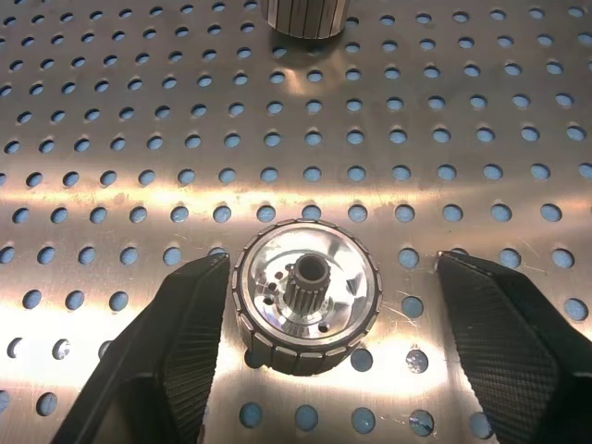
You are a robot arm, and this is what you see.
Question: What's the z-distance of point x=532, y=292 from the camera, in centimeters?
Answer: 7 cm

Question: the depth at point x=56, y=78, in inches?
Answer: 7 in

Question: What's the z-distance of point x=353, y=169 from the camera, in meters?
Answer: 0.14 m

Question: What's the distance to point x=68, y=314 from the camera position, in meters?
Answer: 0.12 m

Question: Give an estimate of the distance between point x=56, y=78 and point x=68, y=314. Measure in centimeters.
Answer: 12 cm

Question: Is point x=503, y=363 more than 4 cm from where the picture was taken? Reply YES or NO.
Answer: YES

